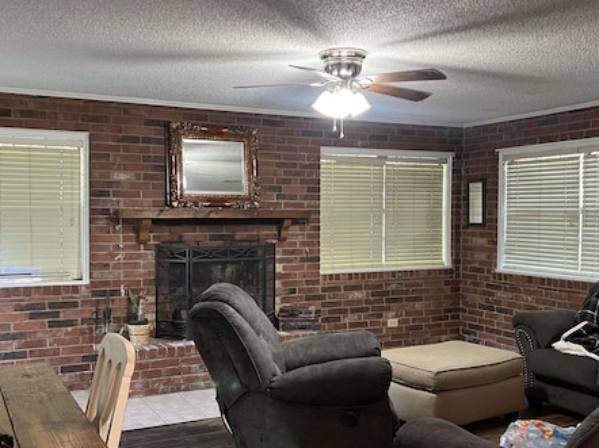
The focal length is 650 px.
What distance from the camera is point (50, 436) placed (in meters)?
1.76

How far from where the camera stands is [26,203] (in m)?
4.77

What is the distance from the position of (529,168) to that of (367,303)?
1.95m

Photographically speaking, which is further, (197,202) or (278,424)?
(197,202)

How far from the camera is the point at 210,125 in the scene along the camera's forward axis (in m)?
5.35

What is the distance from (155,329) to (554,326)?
119 inches

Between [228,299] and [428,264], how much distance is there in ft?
12.2

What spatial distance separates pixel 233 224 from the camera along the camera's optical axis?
18.0 ft

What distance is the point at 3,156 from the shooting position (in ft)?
15.4

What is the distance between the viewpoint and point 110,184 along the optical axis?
5.02 metres

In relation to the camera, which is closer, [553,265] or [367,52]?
[367,52]

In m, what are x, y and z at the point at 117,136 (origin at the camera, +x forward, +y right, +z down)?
(5.03, -1.42, -0.69)

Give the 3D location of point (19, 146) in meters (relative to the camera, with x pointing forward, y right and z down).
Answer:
(4.73, -2.07, -0.57)

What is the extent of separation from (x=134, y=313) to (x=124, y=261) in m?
0.41

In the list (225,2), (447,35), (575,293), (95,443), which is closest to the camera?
(95,443)

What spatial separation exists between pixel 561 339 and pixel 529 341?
23 cm

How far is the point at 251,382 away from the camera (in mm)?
3124

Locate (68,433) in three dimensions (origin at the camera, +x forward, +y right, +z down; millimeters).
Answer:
(1781, -646, 587)

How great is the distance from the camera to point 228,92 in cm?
483

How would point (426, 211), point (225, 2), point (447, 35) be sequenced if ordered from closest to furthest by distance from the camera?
point (225, 2)
point (447, 35)
point (426, 211)

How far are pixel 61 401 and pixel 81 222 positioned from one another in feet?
9.99

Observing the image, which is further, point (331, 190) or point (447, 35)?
point (331, 190)

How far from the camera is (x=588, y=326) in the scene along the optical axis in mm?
4536
